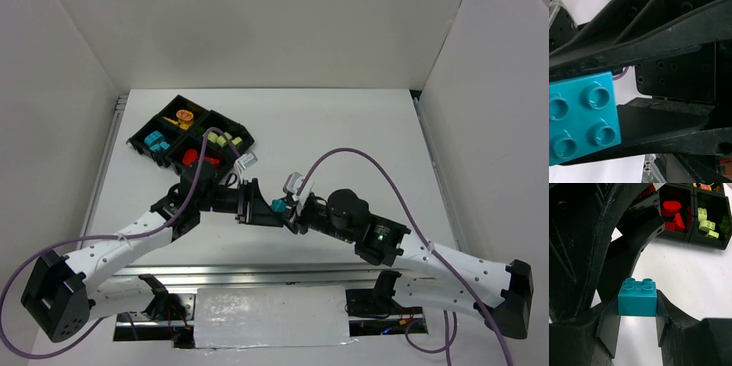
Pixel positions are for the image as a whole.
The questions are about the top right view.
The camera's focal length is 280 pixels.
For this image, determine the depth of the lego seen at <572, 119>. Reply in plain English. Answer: It's 10.6 cm away.
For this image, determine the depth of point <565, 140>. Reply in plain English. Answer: It's 10.7 cm away.
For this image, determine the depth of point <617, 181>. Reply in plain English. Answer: It's 66.5 cm away.
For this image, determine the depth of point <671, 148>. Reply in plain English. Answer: It's 13.0 cm away.
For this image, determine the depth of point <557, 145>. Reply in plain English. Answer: It's 10.6 cm away.
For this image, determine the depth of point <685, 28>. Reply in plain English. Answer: It's 11.3 cm away.
